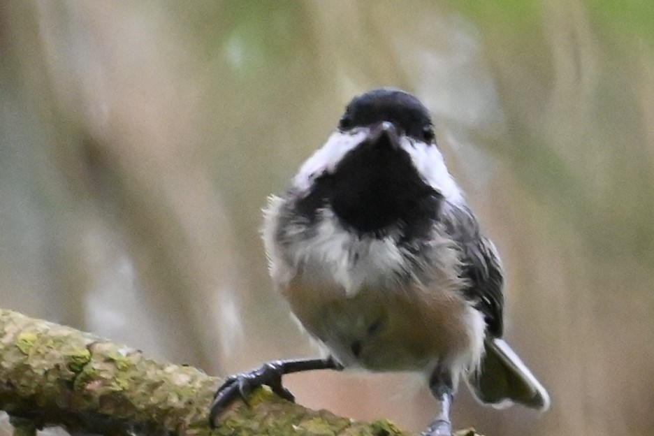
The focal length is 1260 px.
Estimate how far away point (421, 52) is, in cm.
31.6
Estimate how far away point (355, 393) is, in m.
0.332
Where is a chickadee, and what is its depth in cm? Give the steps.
Position in the image: (390, 267)
Edges: (340, 119), (451, 434)
Span in pixels = √((451 − 340)² + (434 − 119)²) = 334 px
Physical span ≈ 7.2 cm
Distance = focal length × physical span ÷ span in pixels = 1260 × 7.2 ÷ 334 = 27.2 cm
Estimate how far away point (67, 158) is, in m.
0.303
